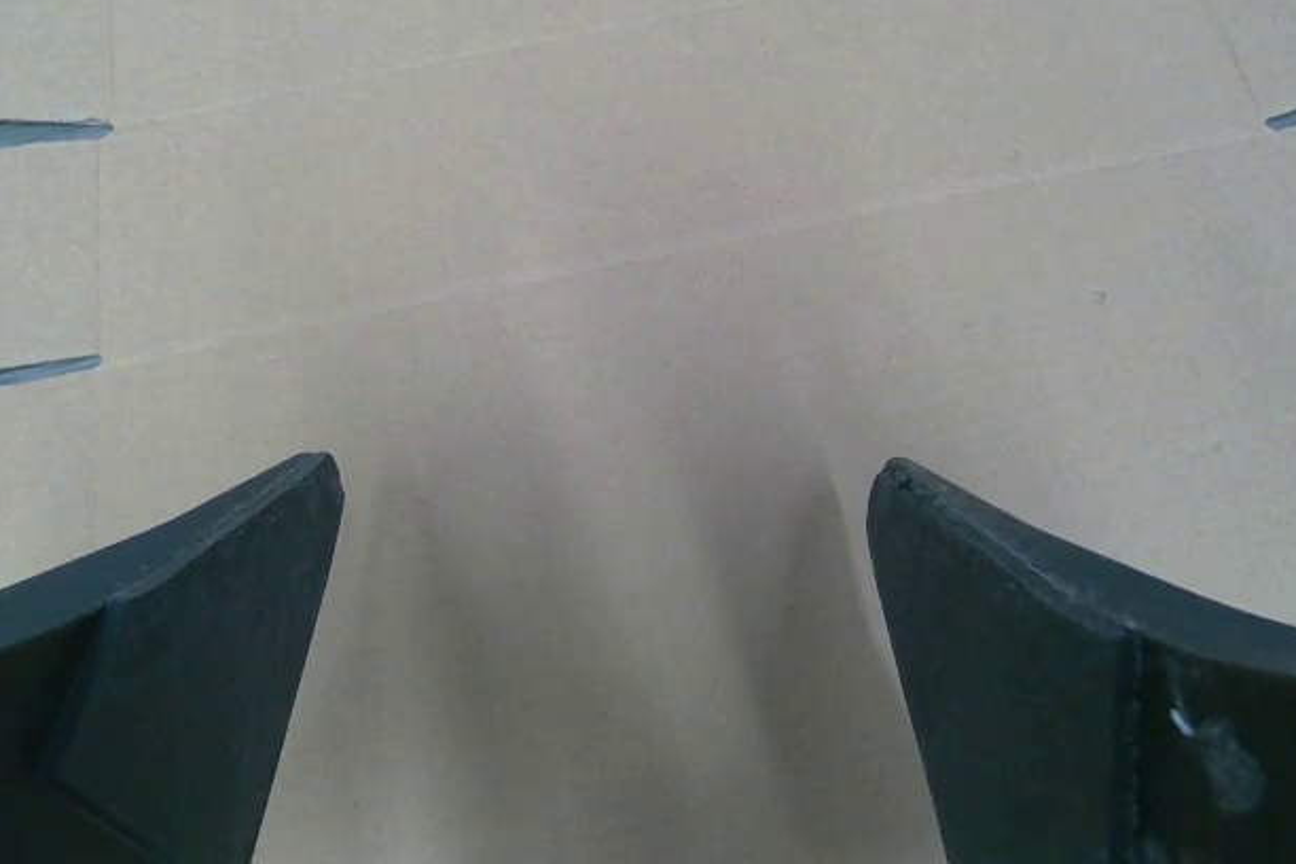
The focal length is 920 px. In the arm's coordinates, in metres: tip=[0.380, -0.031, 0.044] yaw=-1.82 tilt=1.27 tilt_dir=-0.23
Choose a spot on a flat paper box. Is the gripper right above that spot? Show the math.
Flat paper box: pixel (638, 166)
Spot straight below the gripper: (606, 520)
Error right in the image ≈ 0.007 m
Error up in the image ≈ 0.078 m
Image right, in the arm's axes = (cos(yaw), sin(yaw)) = (cos(-1.82), sin(-1.82)) = (-0.247, -0.969)
Image up, in the arm's axes = (-sin(yaw), cos(yaw)) = (0.969, -0.247)
Move = error right × image right + error up × image up = 0.007 × (-0.247, -0.969) + 0.078 × (0.969, -0.247) = (0.074, -0.026) m
New position = tip + move = (0.380, -0.031) + (0.074, -0.026) = (0.454, -0.057) m
Length of the move = √(0.074² + (-0.026)²) = 0.078 m
Lined up (within 0.02 m)? 0.078 ≥ 0.02, so no
